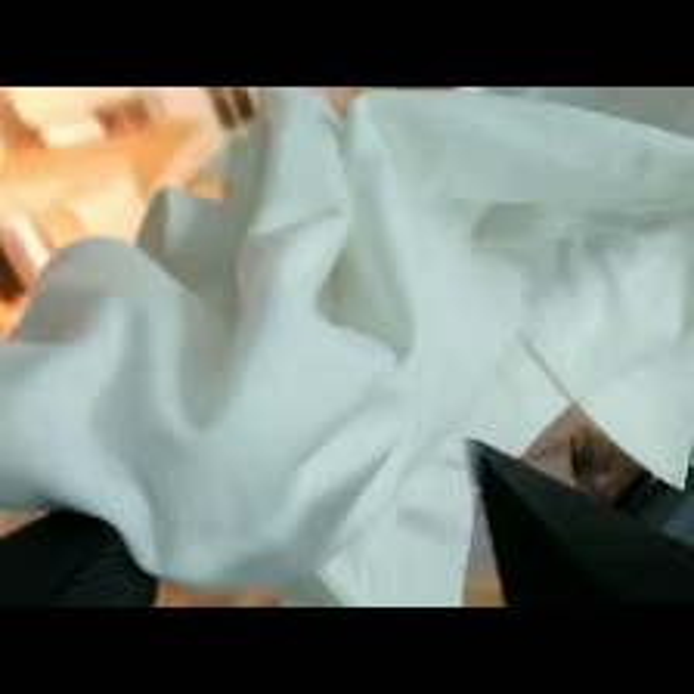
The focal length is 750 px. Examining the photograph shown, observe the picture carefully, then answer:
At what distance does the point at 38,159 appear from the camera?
23.1cm

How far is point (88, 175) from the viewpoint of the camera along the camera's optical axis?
241mm

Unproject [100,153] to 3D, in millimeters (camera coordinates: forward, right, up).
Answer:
(242, -73, 67)

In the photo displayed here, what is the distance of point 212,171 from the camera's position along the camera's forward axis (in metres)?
0.269

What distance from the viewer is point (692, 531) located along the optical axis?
0.581 metres

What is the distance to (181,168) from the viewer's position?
10.28 inches

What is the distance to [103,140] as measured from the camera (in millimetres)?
242

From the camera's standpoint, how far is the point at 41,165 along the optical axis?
0.232 metres

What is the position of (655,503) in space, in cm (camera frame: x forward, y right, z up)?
(55.0, 24.5, -10.7)

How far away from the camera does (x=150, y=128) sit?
251 millimetres

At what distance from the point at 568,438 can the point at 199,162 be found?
12.14 inches

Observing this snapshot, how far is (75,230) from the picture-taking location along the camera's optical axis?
0.795 feet

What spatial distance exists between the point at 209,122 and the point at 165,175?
2.5cm

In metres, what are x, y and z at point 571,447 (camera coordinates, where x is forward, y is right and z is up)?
(0.475, 0.158, -0.057)
